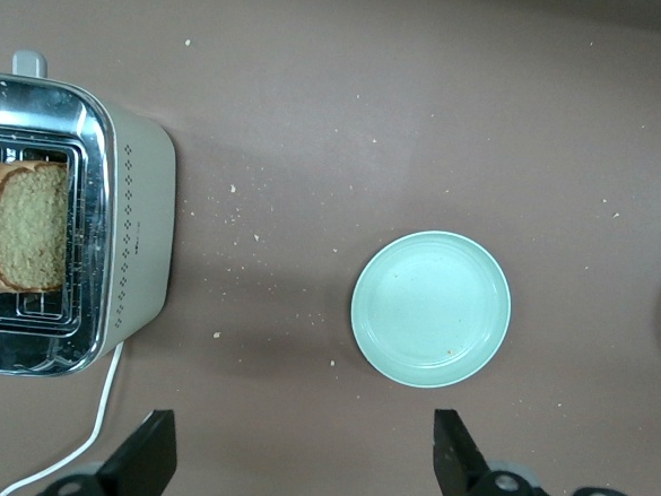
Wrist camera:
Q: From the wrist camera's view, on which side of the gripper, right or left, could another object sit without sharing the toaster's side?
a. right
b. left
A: a
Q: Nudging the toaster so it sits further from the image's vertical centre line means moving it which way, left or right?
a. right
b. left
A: b
